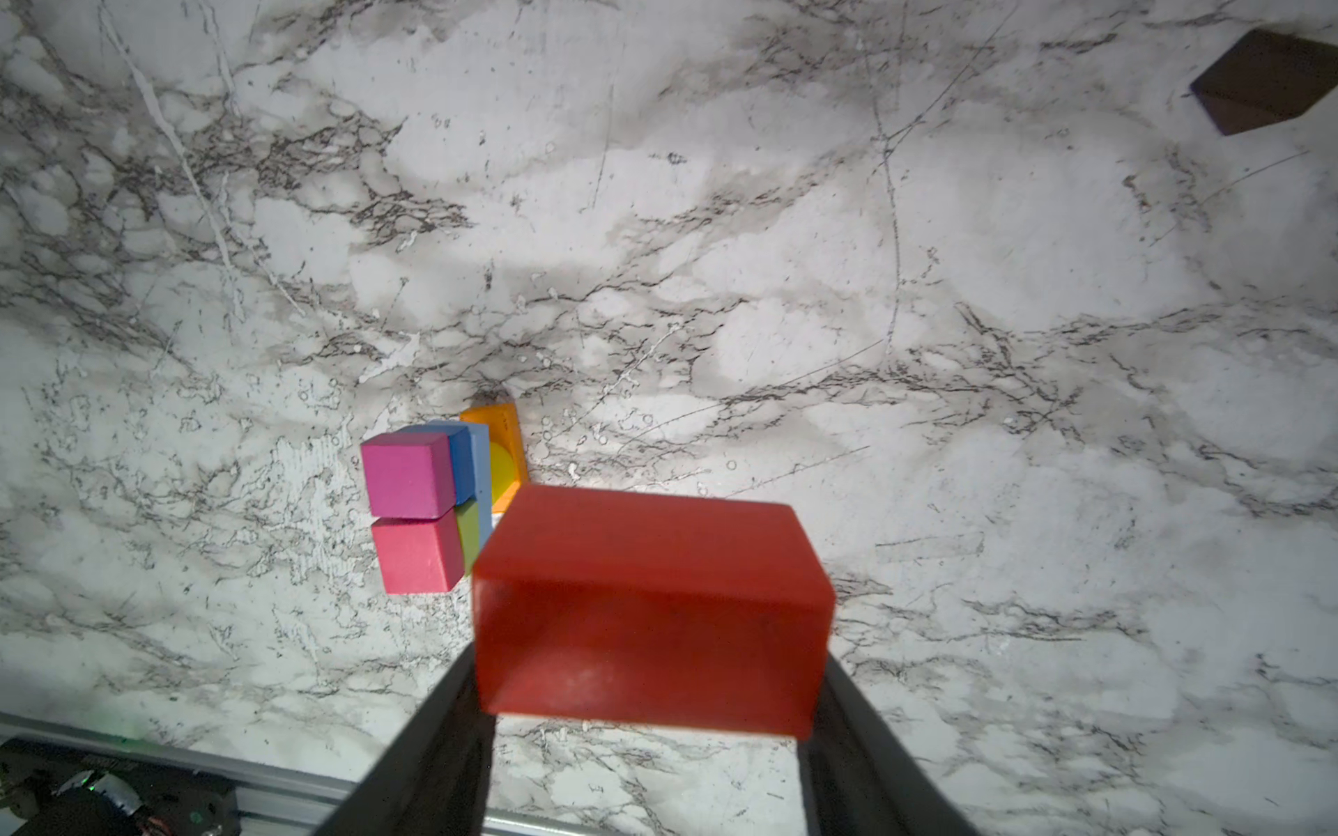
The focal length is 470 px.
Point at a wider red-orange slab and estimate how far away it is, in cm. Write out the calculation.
Position in the image: (652, 607)
Endpoints: (473, 595), (830, 624)
Apparent size = sqrt((830 - 473)**2 + (624 - 595)**2) = 358 px
Actual size ~ 5.8 cm
Distance = focal length * actual size / apparent size = 470 * 5.8 / 358 = 7.6 cm
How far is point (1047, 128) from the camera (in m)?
0.215
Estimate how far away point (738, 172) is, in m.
0.231
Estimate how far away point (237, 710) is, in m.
0.347
